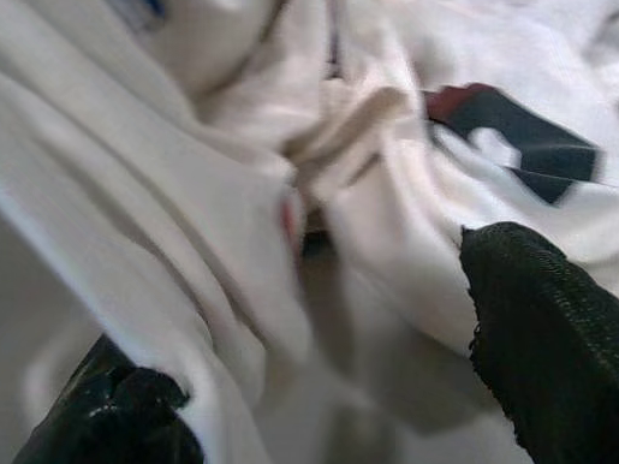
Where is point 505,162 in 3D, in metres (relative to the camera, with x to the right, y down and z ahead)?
(0.063, -0.022, 0.152)

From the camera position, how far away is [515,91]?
18.0 cm

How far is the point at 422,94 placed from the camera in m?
0.175

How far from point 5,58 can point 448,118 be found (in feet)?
0.442

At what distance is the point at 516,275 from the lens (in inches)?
3.09

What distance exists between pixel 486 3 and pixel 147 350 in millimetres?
217

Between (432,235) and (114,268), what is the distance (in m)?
0.101

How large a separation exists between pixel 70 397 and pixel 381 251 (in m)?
0.111

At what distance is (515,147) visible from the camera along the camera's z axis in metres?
0.155

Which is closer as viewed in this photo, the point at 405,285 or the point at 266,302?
the point at 266,302

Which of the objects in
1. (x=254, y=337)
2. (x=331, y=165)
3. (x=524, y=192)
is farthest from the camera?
(x=331, y=165)

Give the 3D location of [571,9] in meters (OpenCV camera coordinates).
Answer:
(0.124, -0.106, 0.218)

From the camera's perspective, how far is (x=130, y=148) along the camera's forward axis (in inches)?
2.94

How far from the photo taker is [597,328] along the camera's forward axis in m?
0.064

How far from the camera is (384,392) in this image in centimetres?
16.1

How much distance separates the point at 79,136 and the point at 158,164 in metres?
0.013

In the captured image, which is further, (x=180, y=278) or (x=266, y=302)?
(x=266, y=302)

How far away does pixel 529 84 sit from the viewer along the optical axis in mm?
182

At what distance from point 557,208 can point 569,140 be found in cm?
3.1

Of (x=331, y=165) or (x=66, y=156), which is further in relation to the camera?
(x=331, y=165)

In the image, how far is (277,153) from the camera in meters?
0.165

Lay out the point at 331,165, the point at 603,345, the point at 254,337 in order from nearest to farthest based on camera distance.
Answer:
1. the point at 603,345
2. the point at 254,337
3. the point at 331,165

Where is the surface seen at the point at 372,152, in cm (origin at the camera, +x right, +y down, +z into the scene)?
(2.3, -2.9, 17.2)
